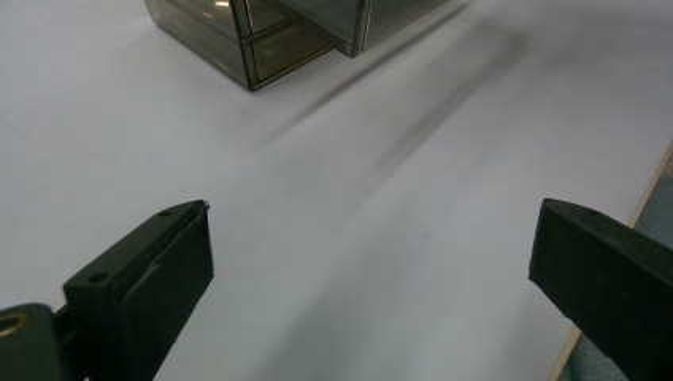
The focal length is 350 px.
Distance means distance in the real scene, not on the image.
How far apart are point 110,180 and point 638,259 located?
221 millimetres

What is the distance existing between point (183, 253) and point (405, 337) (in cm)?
10.5

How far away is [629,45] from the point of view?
0.285 meters

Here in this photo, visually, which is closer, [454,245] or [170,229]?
[170,229]

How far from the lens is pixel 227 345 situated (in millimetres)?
142

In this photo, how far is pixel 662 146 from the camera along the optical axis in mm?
217

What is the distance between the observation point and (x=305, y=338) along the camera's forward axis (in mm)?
144

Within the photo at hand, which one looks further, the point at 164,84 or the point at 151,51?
the point at 151,51

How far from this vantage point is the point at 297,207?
0.182 m

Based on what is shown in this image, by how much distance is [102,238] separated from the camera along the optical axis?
6.62 inches

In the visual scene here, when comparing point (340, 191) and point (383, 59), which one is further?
point (383, 59)

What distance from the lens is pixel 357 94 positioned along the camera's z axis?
0.238m

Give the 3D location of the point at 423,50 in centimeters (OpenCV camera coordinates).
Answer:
(6.8, -11.2, 27.2)

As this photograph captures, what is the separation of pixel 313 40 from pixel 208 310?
19.4 centimetres

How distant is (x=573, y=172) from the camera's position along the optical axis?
0.664 ft

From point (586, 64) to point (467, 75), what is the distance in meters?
0.101

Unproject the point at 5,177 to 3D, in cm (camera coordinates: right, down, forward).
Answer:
(-18.2, -0.8, 18.8)

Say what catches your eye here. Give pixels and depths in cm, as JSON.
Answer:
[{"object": "box", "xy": [262, 48], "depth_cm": 22.0}]
